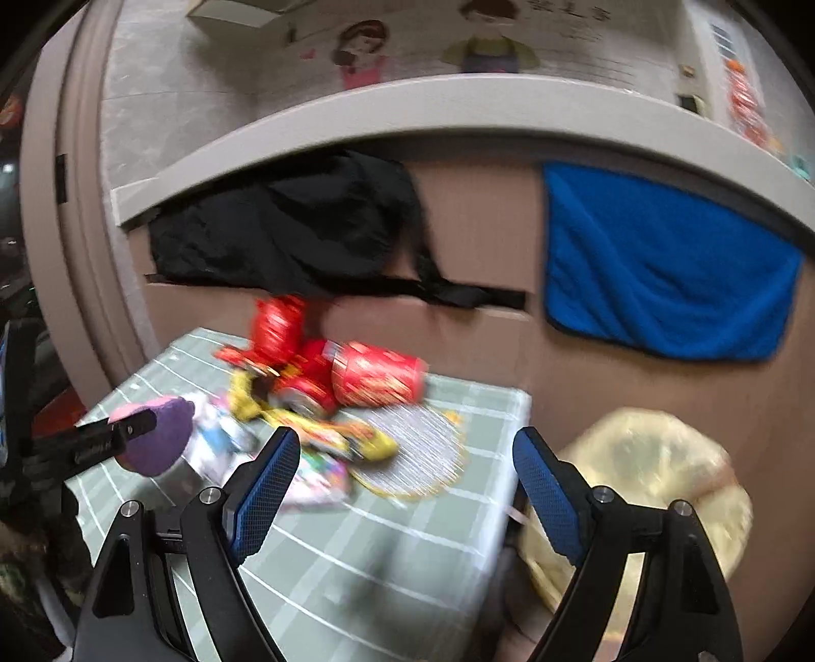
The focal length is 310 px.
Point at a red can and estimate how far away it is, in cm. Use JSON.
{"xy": [369, 376], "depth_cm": 31.2}
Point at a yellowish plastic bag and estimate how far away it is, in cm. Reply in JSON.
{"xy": [643, 453], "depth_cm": 27.3}
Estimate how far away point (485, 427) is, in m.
0.306
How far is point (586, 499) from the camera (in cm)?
7.0
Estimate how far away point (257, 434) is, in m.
0.314
